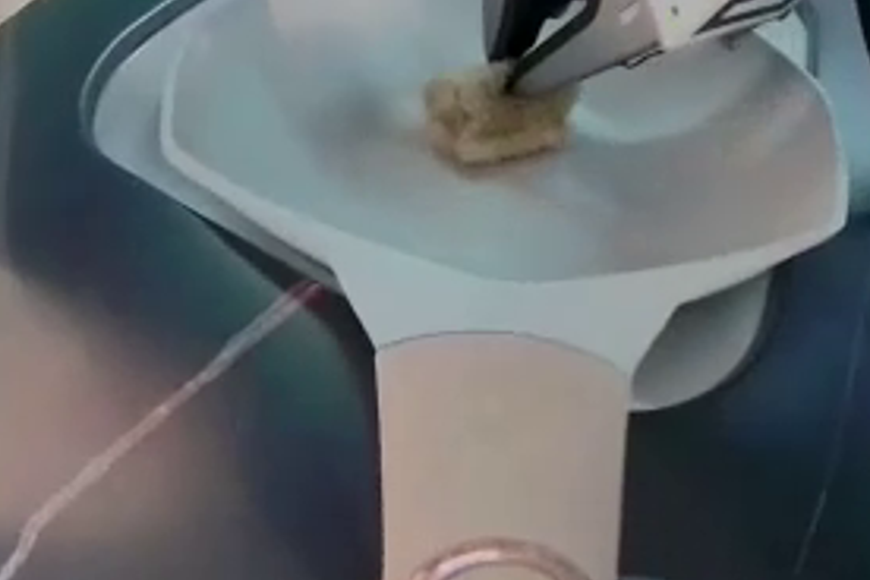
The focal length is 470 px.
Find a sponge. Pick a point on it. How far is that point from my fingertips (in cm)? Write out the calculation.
Where the fingertips would meet: pixel (501, 560), depth ~ 11.0 cm
Sponge: pixel (496, 118), depth ~ 23.4 cm
Forward = object depth - fingertip depth = 23.4 - 11.0 = 12.4 cm
Right of the fingertips ~ 0.6 cm
Down from the fingertips ~ -17.1 cm
Straight-line distance = sqrt(forward**2 + right**2 + down**2) = sqrt(12.4**2 + 0.6**2 + (-17.1)**2) = 21.1 cm
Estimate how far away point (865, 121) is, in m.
0.220
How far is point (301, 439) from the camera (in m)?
0.116
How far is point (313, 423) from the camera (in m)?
0.118
